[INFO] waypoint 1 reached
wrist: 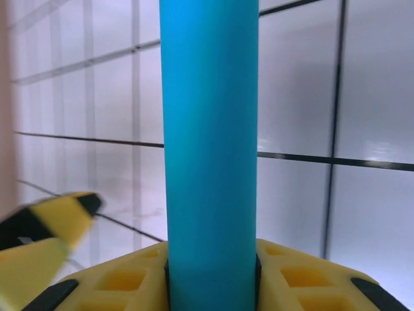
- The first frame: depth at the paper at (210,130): 6 cm
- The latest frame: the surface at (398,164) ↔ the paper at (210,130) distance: 13 cm
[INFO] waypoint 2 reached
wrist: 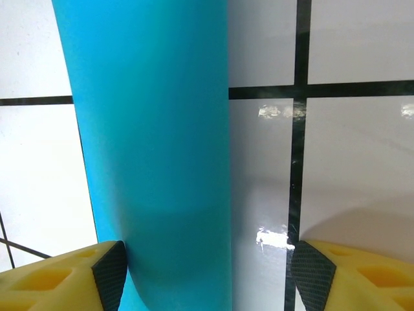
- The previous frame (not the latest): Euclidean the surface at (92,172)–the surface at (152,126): 14 cm
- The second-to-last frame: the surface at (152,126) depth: 26 cm
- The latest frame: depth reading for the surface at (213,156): 8 cm
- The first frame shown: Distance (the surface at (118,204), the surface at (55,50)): 26 cm
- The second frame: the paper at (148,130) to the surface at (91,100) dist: 3 cm
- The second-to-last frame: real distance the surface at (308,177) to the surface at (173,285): 13 cm
